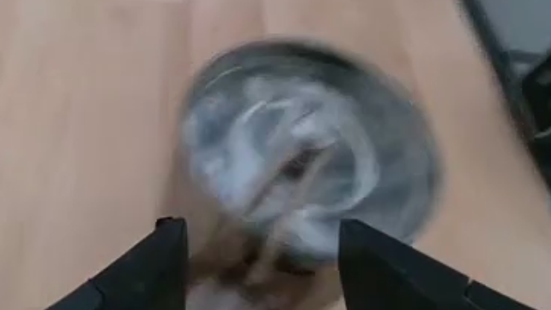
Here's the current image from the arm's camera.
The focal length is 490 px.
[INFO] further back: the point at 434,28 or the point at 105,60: the point at 434,28
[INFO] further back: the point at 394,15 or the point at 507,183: the point at 394,15
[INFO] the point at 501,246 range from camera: 26cm
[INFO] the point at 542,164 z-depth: 29cm
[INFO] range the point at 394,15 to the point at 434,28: 3cm
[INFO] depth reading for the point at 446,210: 26cm
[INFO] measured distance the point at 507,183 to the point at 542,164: 3cm
